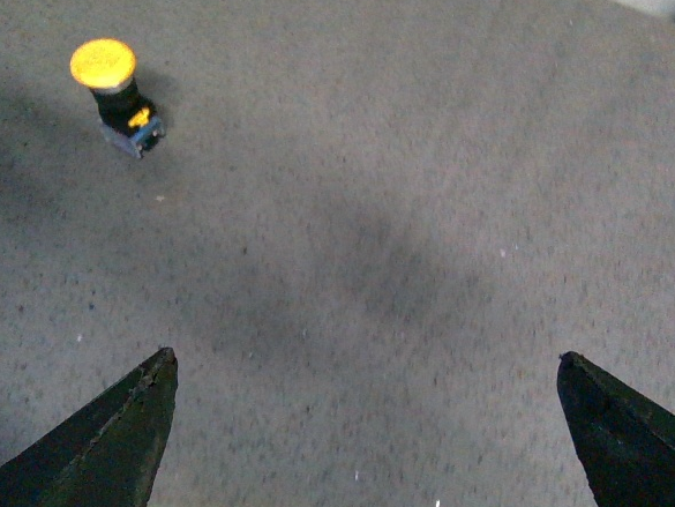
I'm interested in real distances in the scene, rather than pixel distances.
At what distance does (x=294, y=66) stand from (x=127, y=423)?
36.7 centimetres

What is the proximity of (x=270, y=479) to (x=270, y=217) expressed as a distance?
0.545 ft

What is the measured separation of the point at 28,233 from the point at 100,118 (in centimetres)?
9.1

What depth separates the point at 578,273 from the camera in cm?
32.6

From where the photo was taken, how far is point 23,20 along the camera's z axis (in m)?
0.383

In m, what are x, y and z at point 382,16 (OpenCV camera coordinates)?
(0.042, -0.223, 0.434)

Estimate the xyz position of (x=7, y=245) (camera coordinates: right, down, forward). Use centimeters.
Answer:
(-21.3, -0.5, 29.0)

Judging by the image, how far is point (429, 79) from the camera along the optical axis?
401 mm

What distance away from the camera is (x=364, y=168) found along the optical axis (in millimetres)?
349

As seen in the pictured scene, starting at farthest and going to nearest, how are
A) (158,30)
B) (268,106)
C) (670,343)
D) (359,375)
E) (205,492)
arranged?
(158,30) → (268,106) → (670,343) → (359,375) → (205,492)

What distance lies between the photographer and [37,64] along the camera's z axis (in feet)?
1.191

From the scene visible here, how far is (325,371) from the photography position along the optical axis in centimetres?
27.6

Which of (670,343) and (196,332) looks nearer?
(196,332)

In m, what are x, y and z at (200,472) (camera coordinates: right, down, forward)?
(-0.074, 0.118, 0.243)

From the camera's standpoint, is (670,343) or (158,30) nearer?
(670,343)

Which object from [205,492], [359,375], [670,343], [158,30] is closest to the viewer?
[205,492]

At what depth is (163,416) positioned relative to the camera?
0.294 ft

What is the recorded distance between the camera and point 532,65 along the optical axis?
16.69 inches

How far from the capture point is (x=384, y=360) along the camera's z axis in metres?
0.283

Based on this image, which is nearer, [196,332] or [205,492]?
[205,492]

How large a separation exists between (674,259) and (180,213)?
0.359 metres

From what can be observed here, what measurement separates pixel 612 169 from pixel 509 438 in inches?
9.45

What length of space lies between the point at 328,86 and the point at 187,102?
0.377 ft
